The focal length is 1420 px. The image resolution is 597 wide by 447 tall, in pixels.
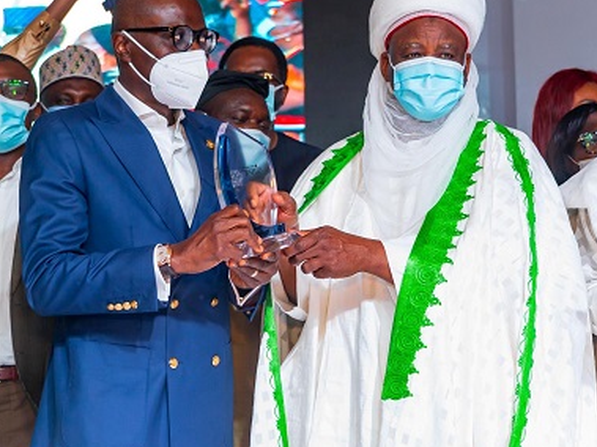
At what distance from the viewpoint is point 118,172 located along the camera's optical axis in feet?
11.5

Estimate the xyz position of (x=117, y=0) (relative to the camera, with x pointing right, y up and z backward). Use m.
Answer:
(-0.48, 0.59, -3.73)

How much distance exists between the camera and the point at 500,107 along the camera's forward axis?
7.50 meters

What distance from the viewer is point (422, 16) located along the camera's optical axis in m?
3.61

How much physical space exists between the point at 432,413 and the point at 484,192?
1.86 feet

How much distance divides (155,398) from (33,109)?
189 cm

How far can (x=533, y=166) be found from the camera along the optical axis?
3.63 m

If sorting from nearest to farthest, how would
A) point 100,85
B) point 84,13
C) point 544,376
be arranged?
point 544,376, point 100,85, point 84,13

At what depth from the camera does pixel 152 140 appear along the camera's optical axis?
3573mm

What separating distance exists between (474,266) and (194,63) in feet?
2.84

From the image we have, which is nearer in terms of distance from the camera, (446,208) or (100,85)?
(446,208)

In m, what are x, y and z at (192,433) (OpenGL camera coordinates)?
(-0.26, -0.52, -3.49)

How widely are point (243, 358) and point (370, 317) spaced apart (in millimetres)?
800

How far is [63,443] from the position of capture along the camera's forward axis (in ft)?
11.3

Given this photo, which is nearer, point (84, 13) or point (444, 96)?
point (444, 96)

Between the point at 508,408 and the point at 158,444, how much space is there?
850mm

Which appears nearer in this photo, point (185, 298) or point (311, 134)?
point (185, 298)

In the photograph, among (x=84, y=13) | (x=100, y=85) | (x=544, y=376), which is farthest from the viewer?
(x=84, y=13)

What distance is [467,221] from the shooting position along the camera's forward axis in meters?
3.56

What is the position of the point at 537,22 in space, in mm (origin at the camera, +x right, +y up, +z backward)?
(1196, 1005, -7199)

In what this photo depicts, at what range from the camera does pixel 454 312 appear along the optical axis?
3503 millimetres

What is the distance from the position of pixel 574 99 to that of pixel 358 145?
2.10 m

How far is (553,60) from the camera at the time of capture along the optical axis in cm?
715
